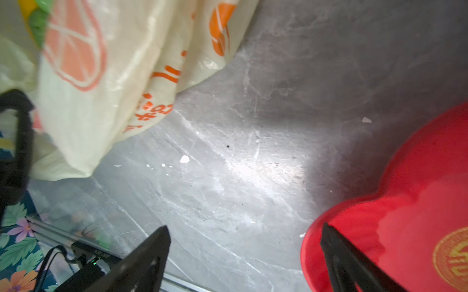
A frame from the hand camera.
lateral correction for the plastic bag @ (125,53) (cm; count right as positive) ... -5.4
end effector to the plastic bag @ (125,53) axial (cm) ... 2.2
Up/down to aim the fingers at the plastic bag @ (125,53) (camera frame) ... up
